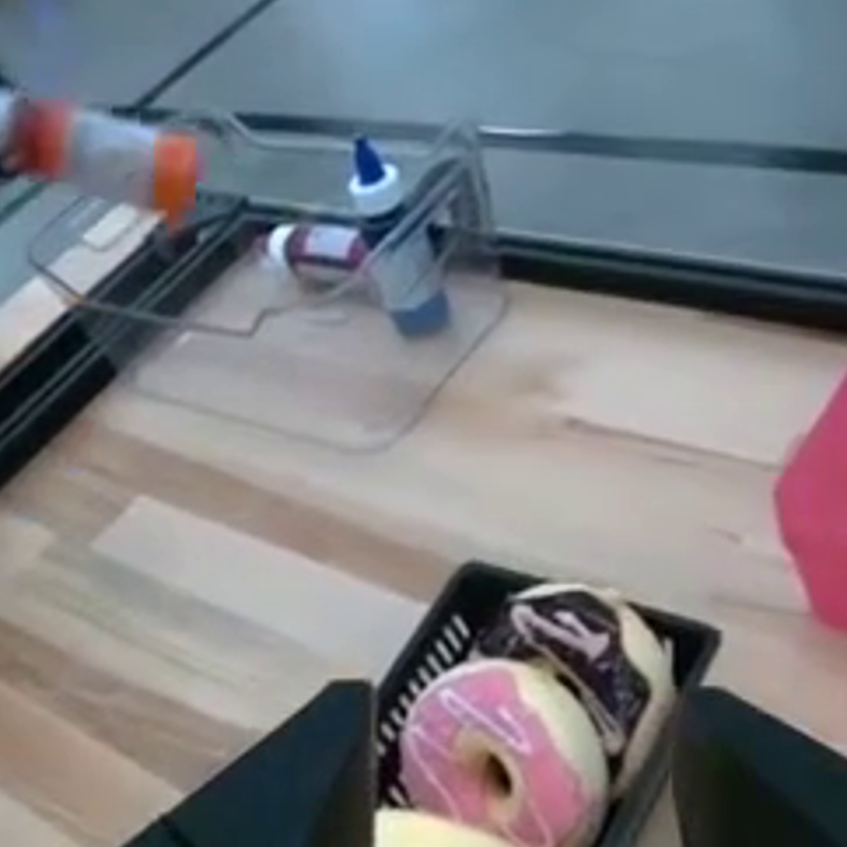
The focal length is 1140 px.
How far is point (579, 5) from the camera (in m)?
3.068
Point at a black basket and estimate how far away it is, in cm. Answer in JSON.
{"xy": [484, 586], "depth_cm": 46.4}
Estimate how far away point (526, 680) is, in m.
0.398
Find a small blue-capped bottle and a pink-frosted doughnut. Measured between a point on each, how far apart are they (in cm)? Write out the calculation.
Small blue-capped bottle: at (400, 264), depth ~ 61.8 cm
Pink-frosted doughnut: at (502, 757), depth ~ 41.0 cm
Difference across the image ~ 23.1 cm
Depth difference = 61.8 - 41.0 = 20.8 cm
Total distance = sqrt(difference across the image**2 + depth difference**2) = sqrt(23.1**2 + 20.8**2) = 31.1 cm
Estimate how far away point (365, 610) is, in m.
0.546
